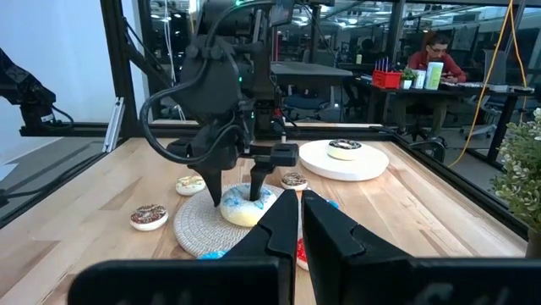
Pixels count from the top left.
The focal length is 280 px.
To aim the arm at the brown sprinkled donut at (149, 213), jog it 7.6 inches to the left and 6.3 inches down.
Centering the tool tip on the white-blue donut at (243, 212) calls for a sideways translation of 2.2 inches to the left.
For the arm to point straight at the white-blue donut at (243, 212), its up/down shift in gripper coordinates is 5.9 inches down.
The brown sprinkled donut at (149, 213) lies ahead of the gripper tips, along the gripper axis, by 9.4 inches.
